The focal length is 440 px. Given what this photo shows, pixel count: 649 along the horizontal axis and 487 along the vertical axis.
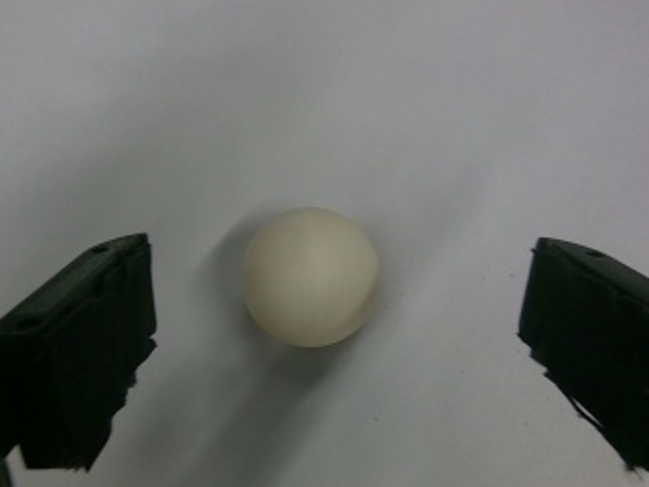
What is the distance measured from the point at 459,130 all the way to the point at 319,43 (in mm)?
60

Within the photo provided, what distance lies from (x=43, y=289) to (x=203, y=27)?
0.391ft

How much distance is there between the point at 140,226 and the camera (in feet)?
0.469

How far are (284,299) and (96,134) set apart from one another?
91 millimetres

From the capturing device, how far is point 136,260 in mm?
89

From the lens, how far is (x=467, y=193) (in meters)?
0.161

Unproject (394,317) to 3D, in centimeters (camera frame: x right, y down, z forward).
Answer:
(2.3, 2.5, 15.1)

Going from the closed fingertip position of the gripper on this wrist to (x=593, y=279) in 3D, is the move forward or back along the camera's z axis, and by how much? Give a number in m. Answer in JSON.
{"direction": "back", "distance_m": 0.038}

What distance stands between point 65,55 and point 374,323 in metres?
0.141

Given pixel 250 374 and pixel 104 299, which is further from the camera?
pixel 250 374

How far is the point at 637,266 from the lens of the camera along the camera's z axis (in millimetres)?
167

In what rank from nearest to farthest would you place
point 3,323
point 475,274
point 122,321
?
1. point 3,323
2. point 122,321
3. point 475,274

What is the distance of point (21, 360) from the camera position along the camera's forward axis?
0.061 meters

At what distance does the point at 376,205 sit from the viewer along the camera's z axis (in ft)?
0.510

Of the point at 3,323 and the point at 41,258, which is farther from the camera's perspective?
the point at 41,258

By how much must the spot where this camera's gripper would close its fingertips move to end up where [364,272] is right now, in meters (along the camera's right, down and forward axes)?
(0.008, 0.000, 0.005)

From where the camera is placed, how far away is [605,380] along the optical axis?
0.242 ft

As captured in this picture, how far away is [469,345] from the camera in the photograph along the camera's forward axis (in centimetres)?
15.4

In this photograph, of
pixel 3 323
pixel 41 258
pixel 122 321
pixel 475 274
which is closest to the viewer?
pixel 3 323

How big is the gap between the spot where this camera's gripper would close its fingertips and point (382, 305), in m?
0.043

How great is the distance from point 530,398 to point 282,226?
10.6 centimetres

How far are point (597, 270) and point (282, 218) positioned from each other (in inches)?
2.87

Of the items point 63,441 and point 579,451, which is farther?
point 579,451

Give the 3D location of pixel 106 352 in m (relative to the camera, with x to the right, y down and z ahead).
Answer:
(-0.039, 0.019, 0.076)

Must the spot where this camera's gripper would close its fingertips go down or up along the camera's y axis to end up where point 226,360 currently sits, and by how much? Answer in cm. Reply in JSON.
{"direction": "down", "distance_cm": 3.0}

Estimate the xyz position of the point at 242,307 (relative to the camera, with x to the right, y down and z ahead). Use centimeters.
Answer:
(-2.7, 2.1, 14.4)

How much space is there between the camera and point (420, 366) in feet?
0.493
